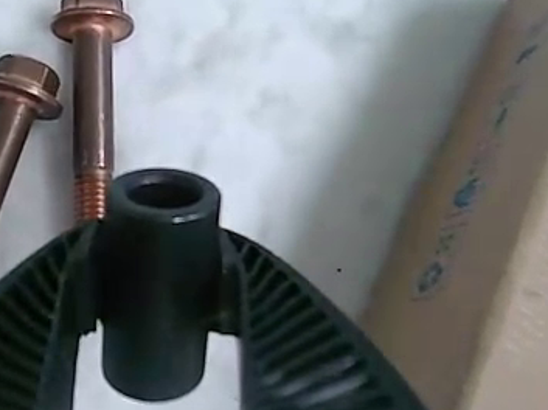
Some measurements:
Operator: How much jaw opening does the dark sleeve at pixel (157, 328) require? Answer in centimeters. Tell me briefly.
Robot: The dark sleeve at pixel (157, 328): about 2.3 cm.
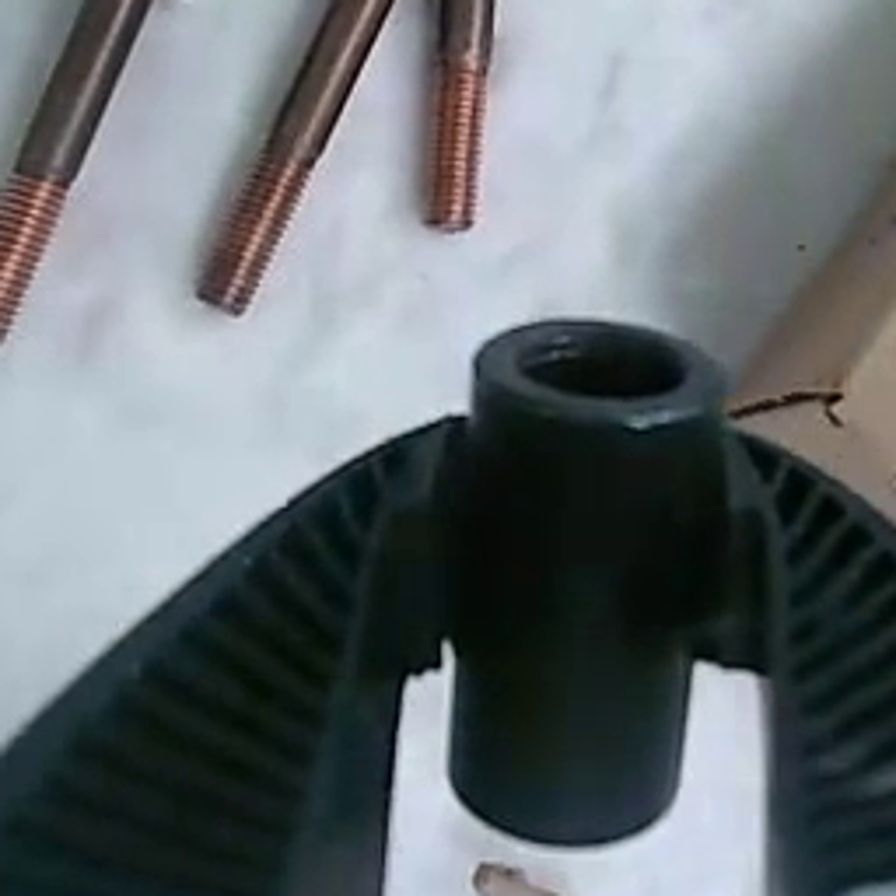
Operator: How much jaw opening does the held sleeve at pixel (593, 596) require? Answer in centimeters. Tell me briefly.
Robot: The held sleeve at pixel (593, 596): about 2.6 cm.
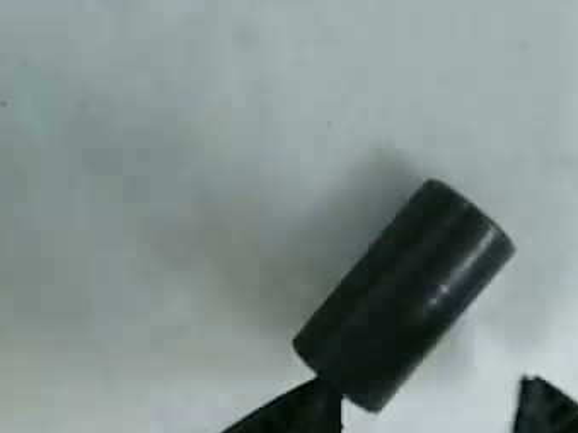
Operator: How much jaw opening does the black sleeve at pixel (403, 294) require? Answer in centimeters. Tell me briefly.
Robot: The black sleeve at pixel (403, 294): about 1.7 cm.
